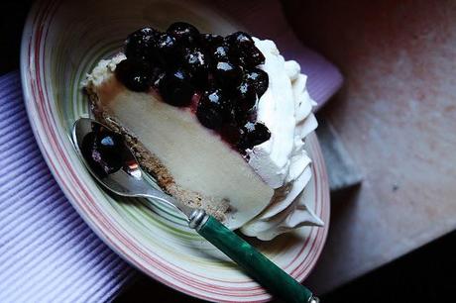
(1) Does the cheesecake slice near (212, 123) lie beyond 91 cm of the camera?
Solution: No
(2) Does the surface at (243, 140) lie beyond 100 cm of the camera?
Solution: No
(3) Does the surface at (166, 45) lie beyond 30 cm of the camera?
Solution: Yes
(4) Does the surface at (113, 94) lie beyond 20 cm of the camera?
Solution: Yes
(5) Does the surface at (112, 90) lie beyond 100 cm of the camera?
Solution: No
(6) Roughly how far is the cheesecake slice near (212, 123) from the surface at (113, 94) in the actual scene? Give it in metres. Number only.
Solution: 0.049
